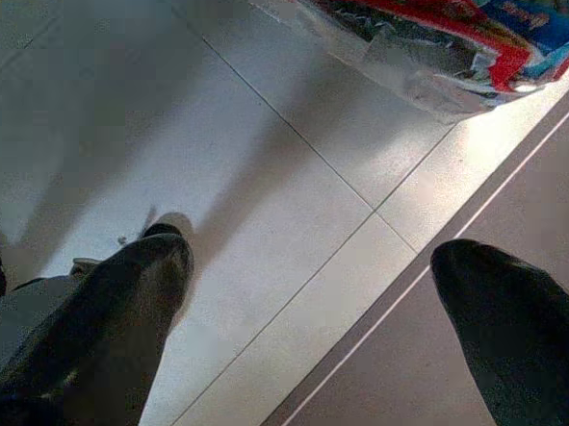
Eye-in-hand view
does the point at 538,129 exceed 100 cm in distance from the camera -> nope
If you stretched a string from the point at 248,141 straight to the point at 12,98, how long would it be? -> 35.3 cm
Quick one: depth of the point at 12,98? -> 56.9 cm
